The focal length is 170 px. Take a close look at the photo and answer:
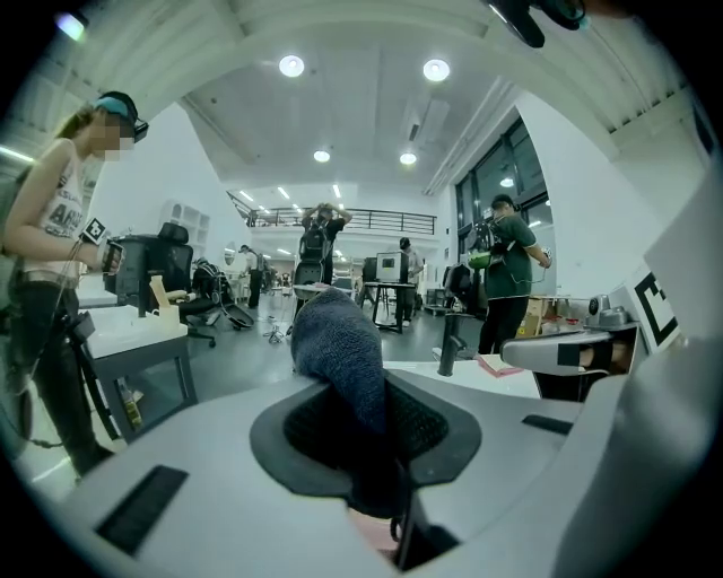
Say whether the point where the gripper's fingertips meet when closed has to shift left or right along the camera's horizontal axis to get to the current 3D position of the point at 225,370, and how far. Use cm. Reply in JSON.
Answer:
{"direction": "left", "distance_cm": 104.1}

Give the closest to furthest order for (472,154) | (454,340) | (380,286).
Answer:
(454,340), (380,286), (472,154)

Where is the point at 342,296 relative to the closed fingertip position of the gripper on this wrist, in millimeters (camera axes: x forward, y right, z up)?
(11, -20, 46)

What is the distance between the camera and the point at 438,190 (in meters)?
5.565

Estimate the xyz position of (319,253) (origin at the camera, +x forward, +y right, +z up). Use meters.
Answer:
(1.864, -0.446, 0.361)

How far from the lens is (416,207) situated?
5864mm

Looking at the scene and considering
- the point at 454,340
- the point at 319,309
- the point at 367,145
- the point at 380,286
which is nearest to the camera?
the point at 319,309

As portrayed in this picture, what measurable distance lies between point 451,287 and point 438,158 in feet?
13.316

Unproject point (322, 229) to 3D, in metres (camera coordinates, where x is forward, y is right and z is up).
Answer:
(1.832, -0.407, 0.625)

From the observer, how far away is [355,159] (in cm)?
469.4

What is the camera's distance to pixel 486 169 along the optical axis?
141.71 inches

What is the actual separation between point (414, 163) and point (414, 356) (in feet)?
18.810

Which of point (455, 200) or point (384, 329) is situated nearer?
point (384, 329)

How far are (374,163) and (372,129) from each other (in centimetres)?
121.3

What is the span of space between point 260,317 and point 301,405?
10.182 ft

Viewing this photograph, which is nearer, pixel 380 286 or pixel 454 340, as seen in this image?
pixel 454 340

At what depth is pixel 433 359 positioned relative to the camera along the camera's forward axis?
1692 millimetres

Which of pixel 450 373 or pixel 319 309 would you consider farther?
pixel 450 373

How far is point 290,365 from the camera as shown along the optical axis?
4.361 feet

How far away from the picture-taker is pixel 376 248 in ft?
19.156

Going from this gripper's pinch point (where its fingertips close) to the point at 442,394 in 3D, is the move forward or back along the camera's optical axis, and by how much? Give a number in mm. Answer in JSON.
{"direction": "back", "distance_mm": 43}

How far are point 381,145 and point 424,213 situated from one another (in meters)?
2.852

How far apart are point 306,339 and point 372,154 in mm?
6035

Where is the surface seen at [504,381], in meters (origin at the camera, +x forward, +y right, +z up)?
(0.375, 0.426, -0.281)

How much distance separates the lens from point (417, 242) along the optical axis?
5859mm

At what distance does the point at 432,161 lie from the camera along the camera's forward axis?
4569mm

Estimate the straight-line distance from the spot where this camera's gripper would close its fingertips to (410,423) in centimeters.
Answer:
4.6
